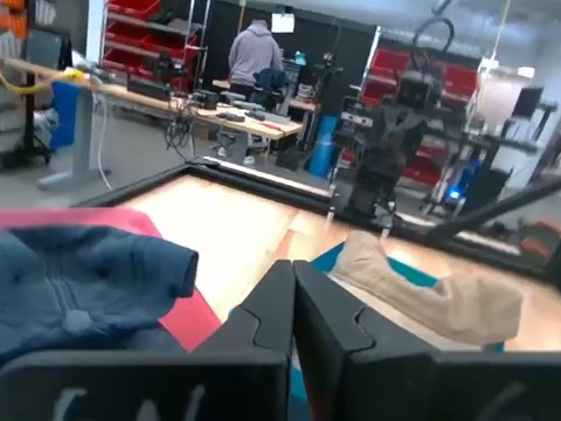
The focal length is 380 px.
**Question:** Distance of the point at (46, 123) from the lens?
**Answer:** About 3230 millimeters.

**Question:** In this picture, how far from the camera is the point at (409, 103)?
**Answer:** About 568 millimeters.

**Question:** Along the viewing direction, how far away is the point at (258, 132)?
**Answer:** About 2251 millimeters.

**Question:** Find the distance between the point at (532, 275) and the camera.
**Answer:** About 707 millimeters.

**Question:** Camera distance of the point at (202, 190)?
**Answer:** About 707 millimeters.

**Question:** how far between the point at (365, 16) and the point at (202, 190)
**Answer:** About 4257 millimeters.

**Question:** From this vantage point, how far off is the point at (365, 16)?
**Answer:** About 4248 millimeters.

